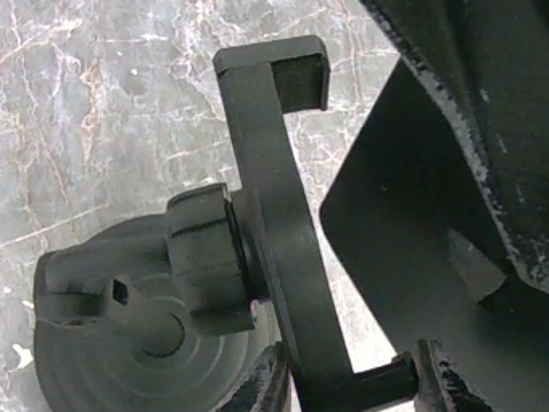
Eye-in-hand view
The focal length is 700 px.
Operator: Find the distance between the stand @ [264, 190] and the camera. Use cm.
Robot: Close to 13.3 centimetres.
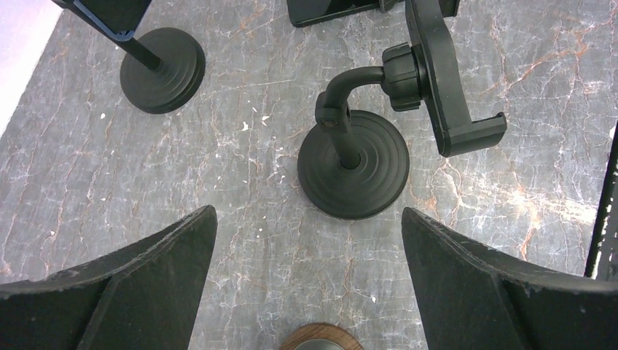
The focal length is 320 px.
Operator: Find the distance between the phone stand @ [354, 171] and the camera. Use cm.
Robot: Close to 30.8 centimetres.
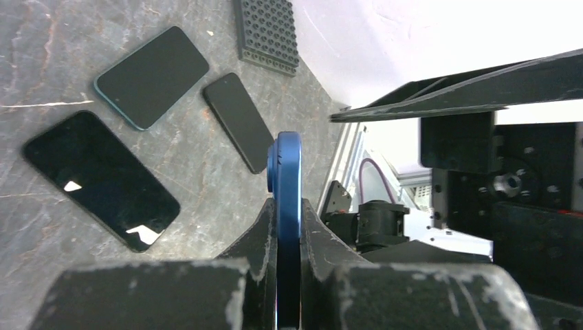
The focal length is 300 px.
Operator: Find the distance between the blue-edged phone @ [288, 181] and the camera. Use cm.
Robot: Close to 9.3 centimetres.
